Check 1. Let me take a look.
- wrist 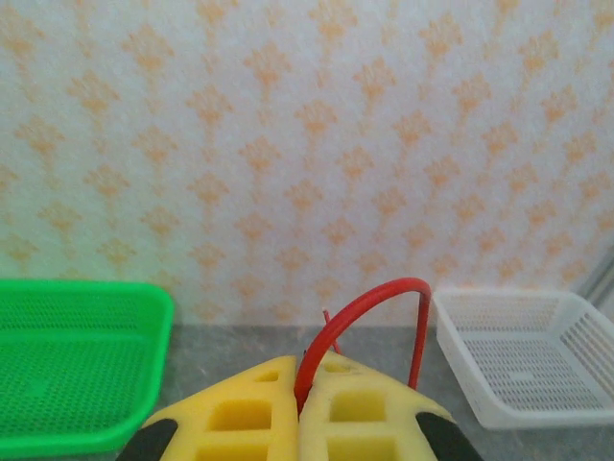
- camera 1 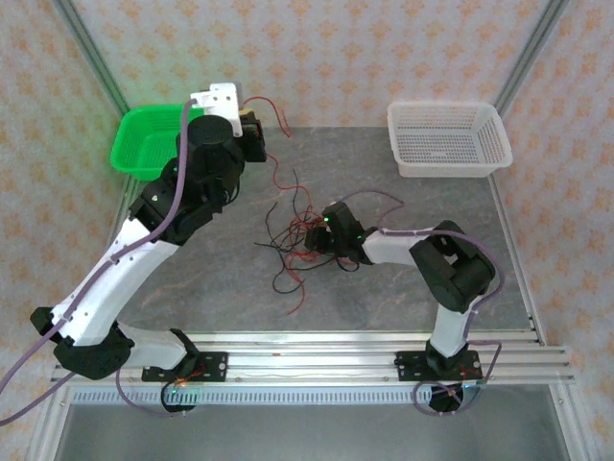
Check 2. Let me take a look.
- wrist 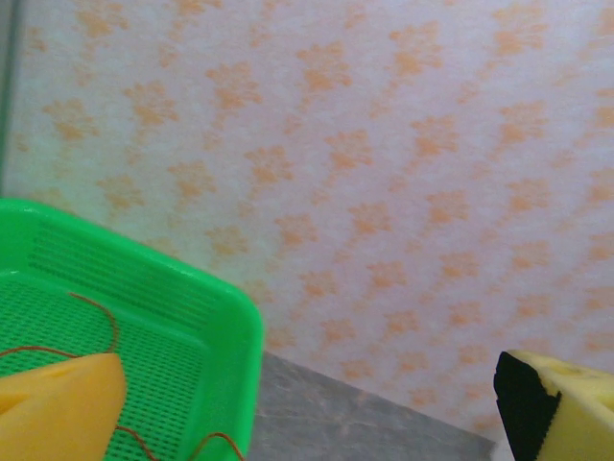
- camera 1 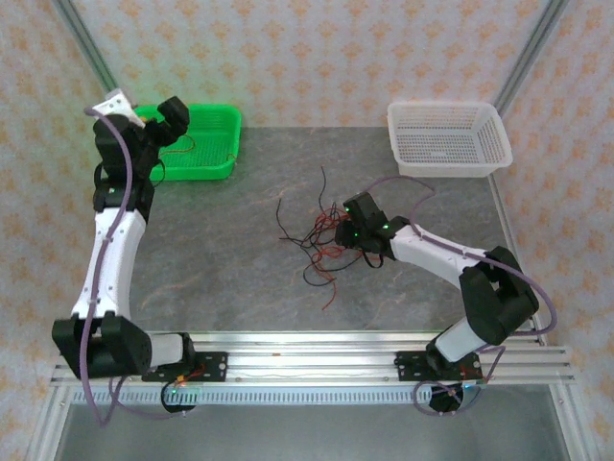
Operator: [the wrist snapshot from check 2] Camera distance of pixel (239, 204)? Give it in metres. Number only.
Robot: 0.469
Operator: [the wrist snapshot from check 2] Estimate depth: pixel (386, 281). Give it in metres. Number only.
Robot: 0.526
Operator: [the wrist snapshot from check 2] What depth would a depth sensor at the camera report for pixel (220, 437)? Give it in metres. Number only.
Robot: 0.392
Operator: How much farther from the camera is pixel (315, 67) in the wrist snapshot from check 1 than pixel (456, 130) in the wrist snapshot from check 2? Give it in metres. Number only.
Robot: 0.070
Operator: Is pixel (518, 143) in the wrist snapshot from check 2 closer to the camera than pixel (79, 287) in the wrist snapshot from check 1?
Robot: yep
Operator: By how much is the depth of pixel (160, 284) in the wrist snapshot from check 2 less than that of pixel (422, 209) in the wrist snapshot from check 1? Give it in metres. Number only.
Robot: 0.115
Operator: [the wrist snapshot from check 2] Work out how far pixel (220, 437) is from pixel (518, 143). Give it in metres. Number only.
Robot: 0.452
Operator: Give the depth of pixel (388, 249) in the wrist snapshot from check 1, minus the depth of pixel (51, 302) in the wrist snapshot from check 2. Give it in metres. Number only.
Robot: 0.188
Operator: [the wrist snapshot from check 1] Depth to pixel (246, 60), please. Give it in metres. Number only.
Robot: 0.467
